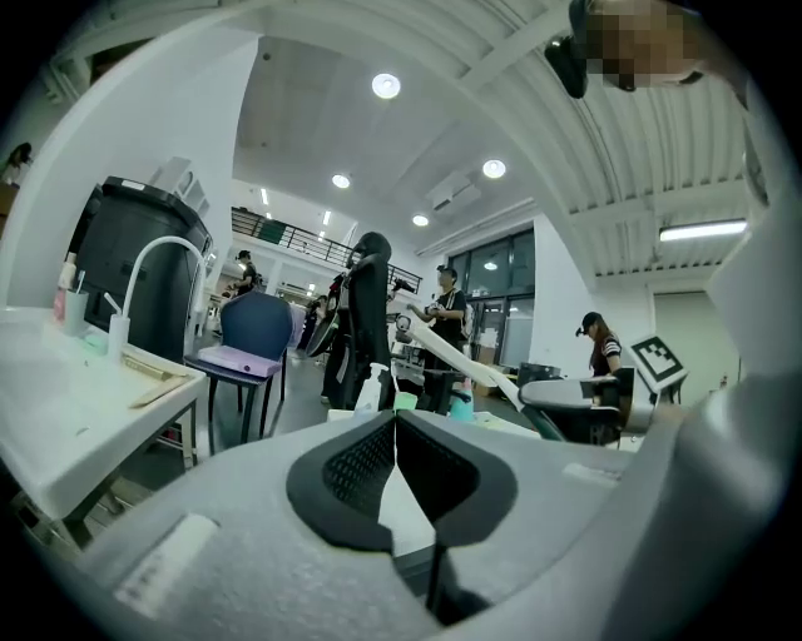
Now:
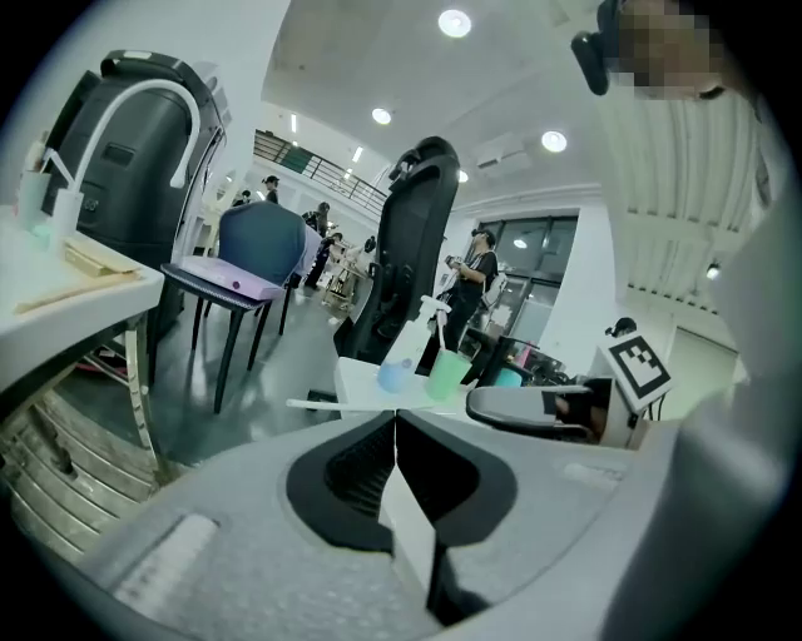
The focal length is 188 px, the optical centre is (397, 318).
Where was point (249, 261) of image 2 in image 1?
[250, 343]
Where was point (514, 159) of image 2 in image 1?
[464, 194]
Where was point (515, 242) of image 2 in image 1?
[486, 266]
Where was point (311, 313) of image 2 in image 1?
[307, 375]
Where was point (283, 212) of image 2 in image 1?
[270, 298]
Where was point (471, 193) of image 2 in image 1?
[434, 233]
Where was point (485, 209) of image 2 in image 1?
[450, 244]
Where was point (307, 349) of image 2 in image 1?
[309, 410]
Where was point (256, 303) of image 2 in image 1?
[264, 379]
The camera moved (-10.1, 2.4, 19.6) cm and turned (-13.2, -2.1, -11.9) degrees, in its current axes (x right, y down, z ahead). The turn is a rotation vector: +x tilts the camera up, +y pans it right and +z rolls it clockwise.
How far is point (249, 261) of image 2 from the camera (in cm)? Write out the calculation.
Same point in image 1: (250, 343)
Lens distortion: too large to triangulate
Depth by eye: about 69.6 cm
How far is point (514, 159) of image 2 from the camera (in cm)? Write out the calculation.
Same point in image 1: (464, 194)
Lens distortion: too large to triangulate
Depth by eye: about 322.1 cm
